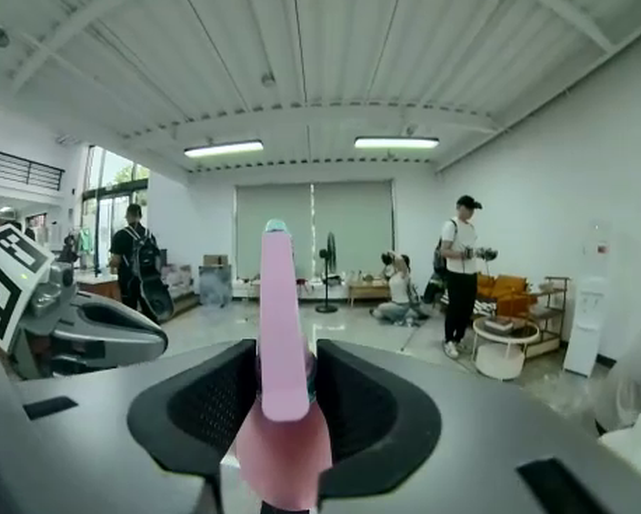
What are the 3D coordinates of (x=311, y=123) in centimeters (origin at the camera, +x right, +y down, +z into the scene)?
(-8.0, -158.3, 224.0)

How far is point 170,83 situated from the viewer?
1.385 metres

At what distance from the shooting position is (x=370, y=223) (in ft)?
13.879

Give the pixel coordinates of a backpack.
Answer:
(136, 261)

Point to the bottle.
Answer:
(280, 296)

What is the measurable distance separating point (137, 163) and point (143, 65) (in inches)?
78.51

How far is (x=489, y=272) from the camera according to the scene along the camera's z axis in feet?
9.448

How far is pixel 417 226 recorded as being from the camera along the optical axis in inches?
161.75

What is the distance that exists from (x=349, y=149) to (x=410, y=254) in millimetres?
2349

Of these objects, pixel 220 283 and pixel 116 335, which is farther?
pixel 220 283

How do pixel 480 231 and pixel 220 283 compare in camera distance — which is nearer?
pixel 480 231

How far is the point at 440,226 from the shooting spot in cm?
407.9

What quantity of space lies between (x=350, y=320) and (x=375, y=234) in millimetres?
1850

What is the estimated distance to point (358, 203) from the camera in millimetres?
4178

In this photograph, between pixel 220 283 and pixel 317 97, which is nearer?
pixel 317 97

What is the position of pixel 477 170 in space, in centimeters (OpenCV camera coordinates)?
(258.8, -132.4, 289.7)

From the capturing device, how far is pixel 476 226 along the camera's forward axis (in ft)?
10.199

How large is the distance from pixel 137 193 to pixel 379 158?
5.890m

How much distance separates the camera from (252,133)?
2.678 metres
